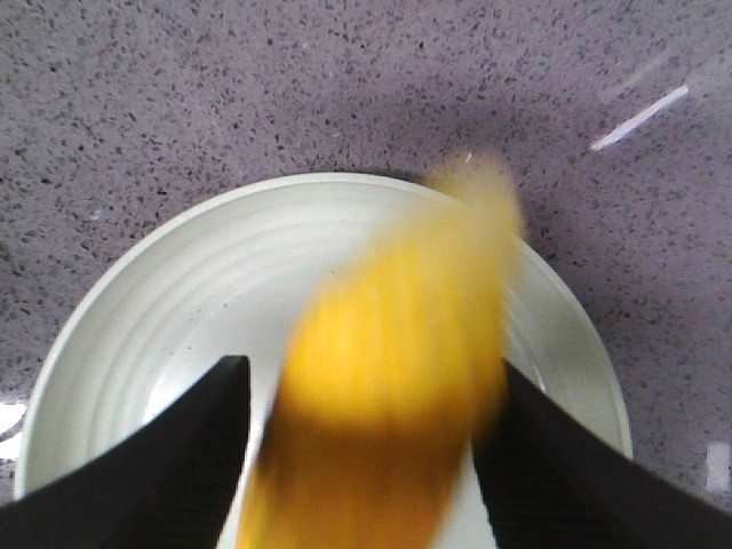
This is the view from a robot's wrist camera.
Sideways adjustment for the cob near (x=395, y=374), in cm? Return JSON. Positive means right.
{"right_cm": 0.5}
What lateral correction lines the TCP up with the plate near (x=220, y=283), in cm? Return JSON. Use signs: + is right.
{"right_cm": -5.1}
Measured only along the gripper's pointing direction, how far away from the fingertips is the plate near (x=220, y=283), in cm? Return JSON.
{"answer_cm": 8.4}
